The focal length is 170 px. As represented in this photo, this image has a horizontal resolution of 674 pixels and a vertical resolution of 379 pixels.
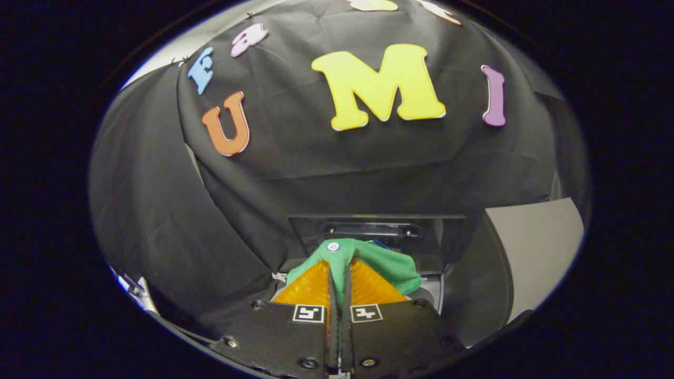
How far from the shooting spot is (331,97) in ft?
1.439

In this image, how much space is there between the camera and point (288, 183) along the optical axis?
659mm

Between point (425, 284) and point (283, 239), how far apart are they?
2.640 feet

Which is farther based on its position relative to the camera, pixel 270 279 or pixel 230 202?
pixel 270 279

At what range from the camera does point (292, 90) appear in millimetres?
434

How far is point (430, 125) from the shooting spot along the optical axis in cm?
43.9

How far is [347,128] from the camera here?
0.491 m

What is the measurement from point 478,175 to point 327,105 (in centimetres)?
61.2

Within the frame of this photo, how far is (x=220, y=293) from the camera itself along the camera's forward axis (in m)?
0.677

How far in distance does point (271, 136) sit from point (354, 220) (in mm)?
461

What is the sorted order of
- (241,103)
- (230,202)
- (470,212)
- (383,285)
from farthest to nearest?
(230,202), (470,212), (241,103), (383,285)

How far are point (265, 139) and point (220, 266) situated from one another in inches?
35.41

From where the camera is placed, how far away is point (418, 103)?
1.324 feet

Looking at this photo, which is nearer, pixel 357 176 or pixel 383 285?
pixel 383 285

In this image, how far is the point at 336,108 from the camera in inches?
17.95

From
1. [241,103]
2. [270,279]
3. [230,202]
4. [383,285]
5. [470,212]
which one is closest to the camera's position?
[383,285]

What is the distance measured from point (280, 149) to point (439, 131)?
549 millimetres

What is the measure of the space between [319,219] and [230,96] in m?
0.646

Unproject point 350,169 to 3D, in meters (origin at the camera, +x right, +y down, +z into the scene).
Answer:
(0.031, -0.085, 0.579)

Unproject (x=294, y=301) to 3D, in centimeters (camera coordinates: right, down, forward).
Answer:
(-2.7, 7.1, 7.3)

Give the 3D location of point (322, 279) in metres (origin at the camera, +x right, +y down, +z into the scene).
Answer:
(-0.014, 0.071, 0.104)

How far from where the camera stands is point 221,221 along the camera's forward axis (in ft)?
2.490

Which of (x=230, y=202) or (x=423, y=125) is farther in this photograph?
(x=230, y=202)
